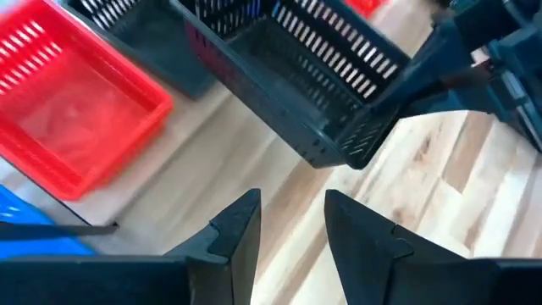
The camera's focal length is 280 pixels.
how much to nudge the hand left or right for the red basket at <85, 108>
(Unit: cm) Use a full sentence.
The lateral move that lines the hand up with the red basket at <85, 108> is 20 cm left.
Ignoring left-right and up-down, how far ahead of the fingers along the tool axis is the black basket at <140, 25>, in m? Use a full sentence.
Measured along the approach axis, the fingertips are short of the black basket at <140, 25> by 0.25 m.
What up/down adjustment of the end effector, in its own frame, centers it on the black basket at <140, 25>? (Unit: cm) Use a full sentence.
The up/down offset of the black basket at <140, 25> from the tool axis, in the gripper's own frame, is 9 cm up.
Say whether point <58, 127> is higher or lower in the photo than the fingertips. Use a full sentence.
In the photo, point <58, 127> appears higher than the fingertips.
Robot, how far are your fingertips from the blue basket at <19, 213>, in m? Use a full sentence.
Distance from the claw tips to the blue basket at <19, 213> is estimated at 0.32 m.
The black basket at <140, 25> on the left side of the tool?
yes
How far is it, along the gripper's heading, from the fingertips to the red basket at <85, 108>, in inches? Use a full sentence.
The approach-axis offset between the TCP and the red basket at <85, 108> is 7 in.
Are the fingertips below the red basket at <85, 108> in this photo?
Yes.
